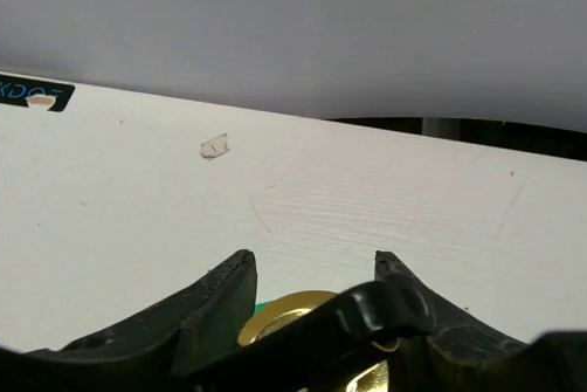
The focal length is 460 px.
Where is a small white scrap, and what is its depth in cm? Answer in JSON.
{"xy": [214, 146], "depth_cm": 42.8}
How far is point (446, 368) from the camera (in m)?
0.06
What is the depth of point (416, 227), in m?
0.40
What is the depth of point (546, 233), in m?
0.41
